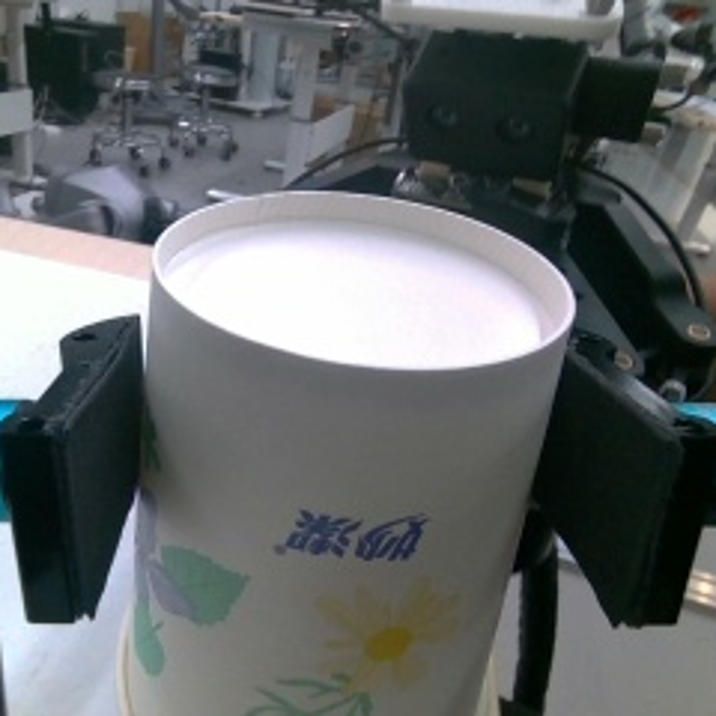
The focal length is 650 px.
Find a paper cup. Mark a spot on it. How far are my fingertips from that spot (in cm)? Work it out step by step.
Where the fingertips would meet: at (331, 393), depth ≈ 11.2 cm
Paper cup: at (362, 320), depth ≈ 8.1 cm
Ahead = object depth - fingertip depth = 8.1 - 11.2 = -3.1 cm
Right of the fingertips ≈ 0.1 cm
Down from the fingertips ≈ -1.1 cm
Distance = √(ahead² + right² + down²) = √((-3.1)² + 0.1² + (-1.1)²) = 3.3 cm
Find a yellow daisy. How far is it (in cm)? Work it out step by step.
Position in the image: (389, 630)
Edge pixels: (326, 645), (456, 628)
Apparent size = √((456 - 326)² + (645 - 628)²) = 131 px
Actual size ≈ 1.8 cm
Depth = focal length × actual size / apparent size = 650 × 1.8 / 131 = 8.9 cm
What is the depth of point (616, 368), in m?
0.088
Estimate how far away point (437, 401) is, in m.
0.071
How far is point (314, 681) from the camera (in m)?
0.084
